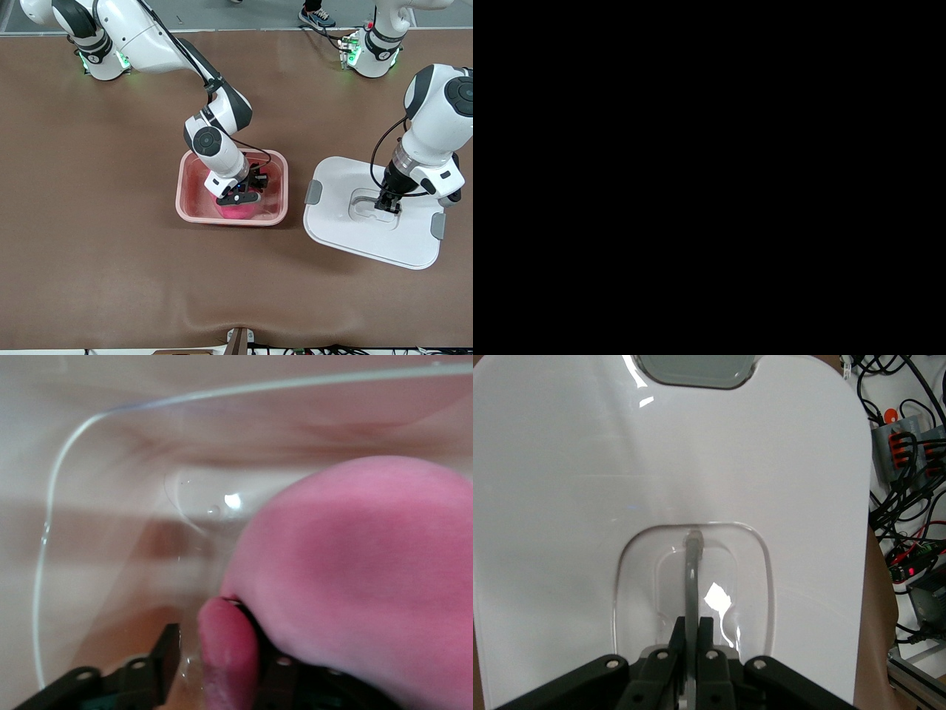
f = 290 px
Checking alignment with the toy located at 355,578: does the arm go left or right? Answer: Right
